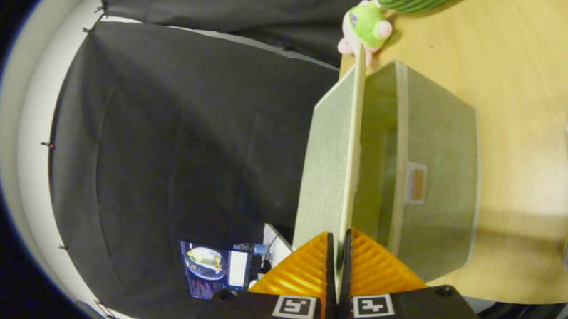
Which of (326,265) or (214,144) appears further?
(214,144)

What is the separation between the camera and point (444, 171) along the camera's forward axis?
0.621ft

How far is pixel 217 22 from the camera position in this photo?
2.317 ft

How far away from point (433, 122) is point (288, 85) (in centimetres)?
88.4

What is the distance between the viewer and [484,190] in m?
0.211

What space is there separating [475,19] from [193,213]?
4.114 feet

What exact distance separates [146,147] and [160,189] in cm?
22.4

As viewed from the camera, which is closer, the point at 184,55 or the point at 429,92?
the point at 429,92

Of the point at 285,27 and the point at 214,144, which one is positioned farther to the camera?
the point at 214,144

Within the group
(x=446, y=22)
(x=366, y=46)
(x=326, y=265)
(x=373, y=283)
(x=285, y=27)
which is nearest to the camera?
(x=373, y=283)

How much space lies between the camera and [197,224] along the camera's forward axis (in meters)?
1.033

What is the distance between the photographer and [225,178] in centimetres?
103.5

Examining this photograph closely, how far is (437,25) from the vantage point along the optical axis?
30.8 centimetres

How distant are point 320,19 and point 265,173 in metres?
0.776

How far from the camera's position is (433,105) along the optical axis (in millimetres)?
190

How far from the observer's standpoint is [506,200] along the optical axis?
0.176m

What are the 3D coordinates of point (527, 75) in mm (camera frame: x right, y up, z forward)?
(307, 121, 144)

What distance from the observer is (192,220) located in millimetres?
1022

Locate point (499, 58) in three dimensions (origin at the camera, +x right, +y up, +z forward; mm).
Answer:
(303, 165, 185)

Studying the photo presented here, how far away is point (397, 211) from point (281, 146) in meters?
0.907

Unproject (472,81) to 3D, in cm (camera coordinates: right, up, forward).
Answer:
(27.8, 13.3, 24.0)

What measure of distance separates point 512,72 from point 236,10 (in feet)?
2.722

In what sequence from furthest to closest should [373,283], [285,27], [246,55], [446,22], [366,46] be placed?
1. [246,55]
2. [285,27]
3. [366,46]
4. [446,22]
5. [373,283]
